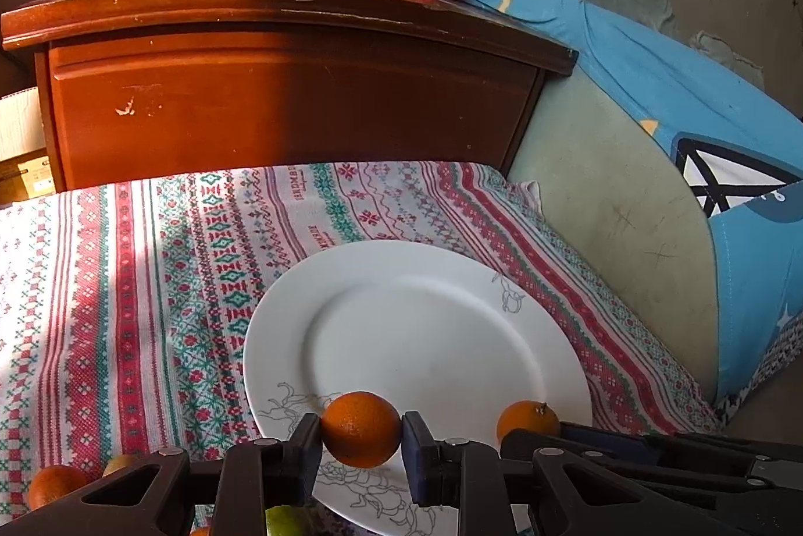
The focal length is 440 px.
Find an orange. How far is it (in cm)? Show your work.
Pixel: (362, 430)
Edge pixels: (361, 391), (361, 467)
Apparent size = 467 - 391 = 76 px
Physical size ≈ 2.6 cm
Depth = focal length * physical size / apparent size = 440 * 2.6 / 76 = 15.1 cm
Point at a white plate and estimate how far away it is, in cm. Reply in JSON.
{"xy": [423, 327], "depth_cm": 26.7}
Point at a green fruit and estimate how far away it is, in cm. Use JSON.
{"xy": [288, 522], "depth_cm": 15.6}
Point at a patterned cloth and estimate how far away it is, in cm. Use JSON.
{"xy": [68, 327], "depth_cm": 21.4}
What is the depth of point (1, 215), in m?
0.24
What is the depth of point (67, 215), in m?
0.26
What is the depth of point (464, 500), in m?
0.08
